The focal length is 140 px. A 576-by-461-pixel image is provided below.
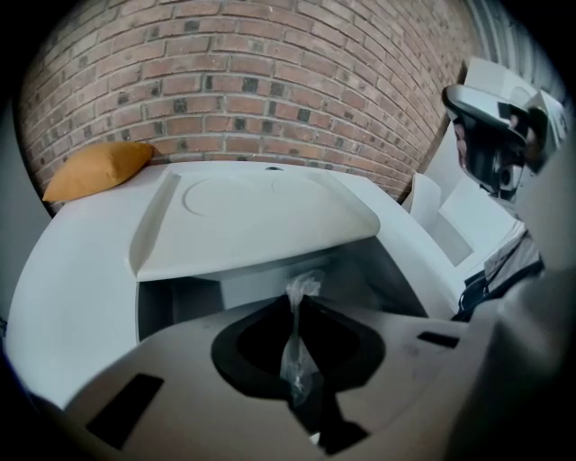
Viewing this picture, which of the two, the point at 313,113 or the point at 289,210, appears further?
the point at 313,113

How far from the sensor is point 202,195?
129mm

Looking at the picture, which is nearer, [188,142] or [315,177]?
[315,177]

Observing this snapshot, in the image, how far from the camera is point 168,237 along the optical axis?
3.41 inches

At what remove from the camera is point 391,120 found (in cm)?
42.9

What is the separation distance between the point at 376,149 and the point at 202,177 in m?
0.735

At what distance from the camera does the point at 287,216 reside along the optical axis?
0.135 meters

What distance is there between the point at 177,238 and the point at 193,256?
2.4 centimetres

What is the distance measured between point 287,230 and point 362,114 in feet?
1.974

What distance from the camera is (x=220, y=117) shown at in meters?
0.298

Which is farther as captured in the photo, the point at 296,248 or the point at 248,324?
the point at 296,248

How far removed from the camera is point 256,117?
332 millimetres

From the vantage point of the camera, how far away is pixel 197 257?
0.278 feet

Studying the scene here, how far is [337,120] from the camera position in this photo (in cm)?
39.9

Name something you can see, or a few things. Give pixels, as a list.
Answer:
- small package [302, 290]

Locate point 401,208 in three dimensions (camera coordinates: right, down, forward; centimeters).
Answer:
(43.8, -8.7, 43.9)

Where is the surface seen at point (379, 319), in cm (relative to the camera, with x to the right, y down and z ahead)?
(5.0, 5.0, 6.0)

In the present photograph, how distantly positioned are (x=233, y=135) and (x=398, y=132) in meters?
0.757
